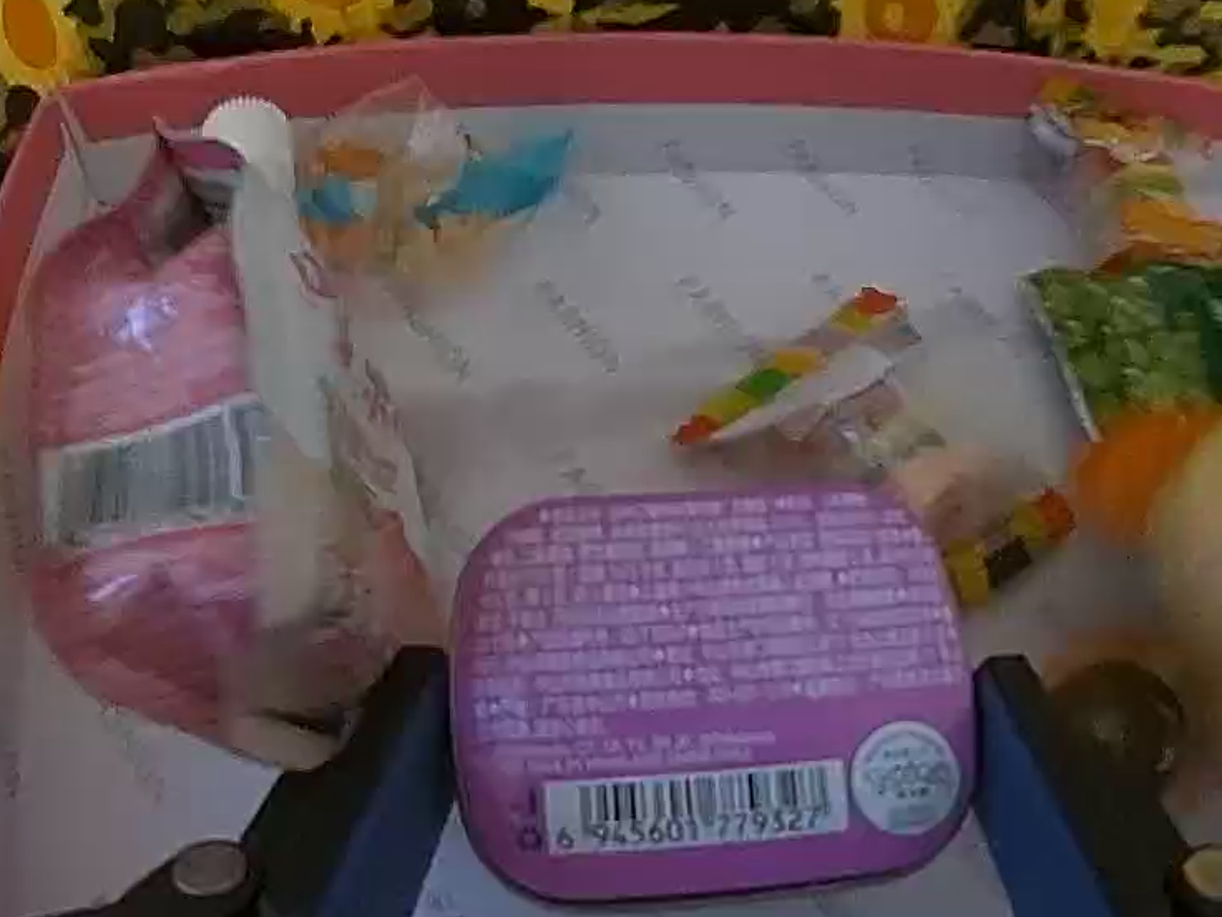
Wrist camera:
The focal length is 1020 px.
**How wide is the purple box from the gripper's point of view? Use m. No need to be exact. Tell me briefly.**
Probably around 0.06 metres.

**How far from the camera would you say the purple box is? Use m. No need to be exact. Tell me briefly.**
I'd say 0.10 metres.

